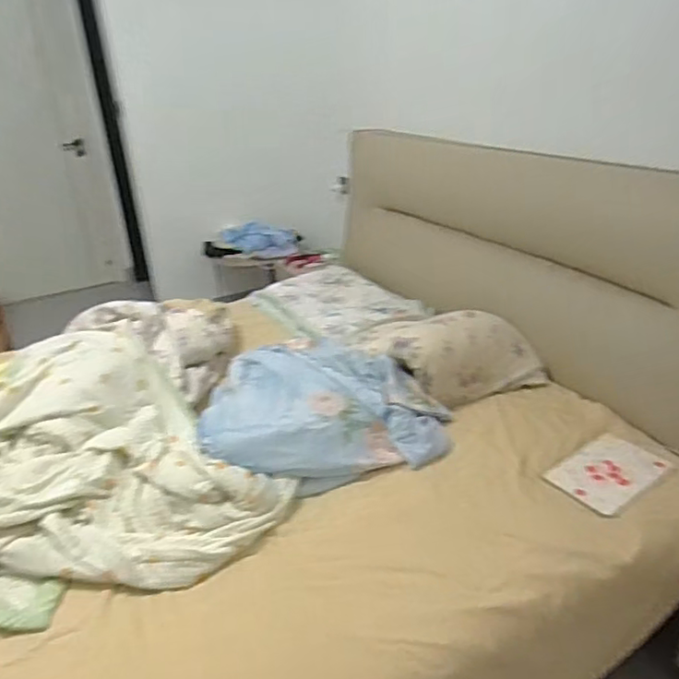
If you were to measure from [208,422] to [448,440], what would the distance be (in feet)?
2.09

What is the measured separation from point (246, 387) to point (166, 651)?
732 millimetres

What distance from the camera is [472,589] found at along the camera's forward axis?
1.17m

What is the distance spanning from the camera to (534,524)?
126.9 centimetres

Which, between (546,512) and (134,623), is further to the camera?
(546,512)

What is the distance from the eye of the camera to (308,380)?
1618 mm

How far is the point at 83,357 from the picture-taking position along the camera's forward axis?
1.55 metres

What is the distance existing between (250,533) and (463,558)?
45.0 cm

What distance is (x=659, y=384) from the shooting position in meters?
1.49

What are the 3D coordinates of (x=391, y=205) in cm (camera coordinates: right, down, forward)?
(22.3, -57.4, 253.7)

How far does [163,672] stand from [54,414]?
0.64 meters

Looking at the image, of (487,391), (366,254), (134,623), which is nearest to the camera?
(134,623)

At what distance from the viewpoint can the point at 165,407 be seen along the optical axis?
5.160 ft

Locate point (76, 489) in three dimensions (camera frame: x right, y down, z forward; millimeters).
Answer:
(-567, 323, 1277)

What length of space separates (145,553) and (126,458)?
9.32 inches

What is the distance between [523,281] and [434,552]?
108.0cm

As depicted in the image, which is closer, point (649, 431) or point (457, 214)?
point (649, 431)

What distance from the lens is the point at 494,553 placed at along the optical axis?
47.73 inches

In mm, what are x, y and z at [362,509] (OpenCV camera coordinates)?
(51, 385, 1342)

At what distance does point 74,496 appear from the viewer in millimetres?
1266

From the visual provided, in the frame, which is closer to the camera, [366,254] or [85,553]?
[85,553]

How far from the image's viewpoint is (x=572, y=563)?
1.19 m

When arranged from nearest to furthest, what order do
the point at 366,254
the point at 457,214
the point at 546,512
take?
the point at 546,512 < the point at 457,214 < the point at 366,254
